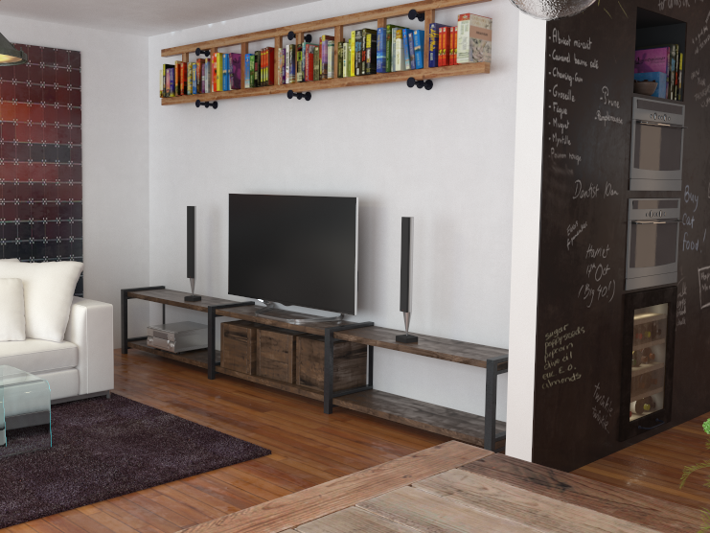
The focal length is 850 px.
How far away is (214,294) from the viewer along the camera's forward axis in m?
6.34

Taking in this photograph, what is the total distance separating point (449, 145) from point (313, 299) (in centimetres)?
131

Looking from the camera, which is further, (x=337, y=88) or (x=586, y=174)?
(x=337, y=88)

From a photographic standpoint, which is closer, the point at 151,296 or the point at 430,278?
the point at 430,278

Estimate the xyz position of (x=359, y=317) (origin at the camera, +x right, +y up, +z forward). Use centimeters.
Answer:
(3, -32, 530)

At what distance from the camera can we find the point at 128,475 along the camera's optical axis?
3.84m

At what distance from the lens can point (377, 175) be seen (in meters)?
5.12

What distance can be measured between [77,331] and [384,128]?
2192mm

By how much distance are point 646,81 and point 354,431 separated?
2397 millimetres

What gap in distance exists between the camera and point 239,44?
19.0 ft

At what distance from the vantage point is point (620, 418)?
14.5 feet

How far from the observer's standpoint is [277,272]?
552 cm

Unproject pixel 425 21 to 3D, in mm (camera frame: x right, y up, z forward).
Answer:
(384, 1331, 4617)

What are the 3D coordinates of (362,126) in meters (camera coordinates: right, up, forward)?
(0.05, 0.86, 5.18)

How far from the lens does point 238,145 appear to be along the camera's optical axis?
6041 millimetres

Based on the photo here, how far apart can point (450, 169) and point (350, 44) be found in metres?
0.99

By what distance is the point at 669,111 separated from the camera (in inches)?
179

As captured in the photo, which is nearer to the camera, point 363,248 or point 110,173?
point 363,248

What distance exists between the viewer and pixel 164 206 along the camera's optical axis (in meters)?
6.74

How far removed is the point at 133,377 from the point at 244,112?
6.56 ft

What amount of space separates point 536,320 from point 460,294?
0.99 metres

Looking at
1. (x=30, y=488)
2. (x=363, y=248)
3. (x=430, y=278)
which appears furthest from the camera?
(x=363, y=248)

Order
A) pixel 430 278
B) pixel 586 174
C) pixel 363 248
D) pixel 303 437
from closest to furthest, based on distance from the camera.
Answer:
pixel 586 174 < pixel 303 437 < pixel 430 278 < pixel 363 248
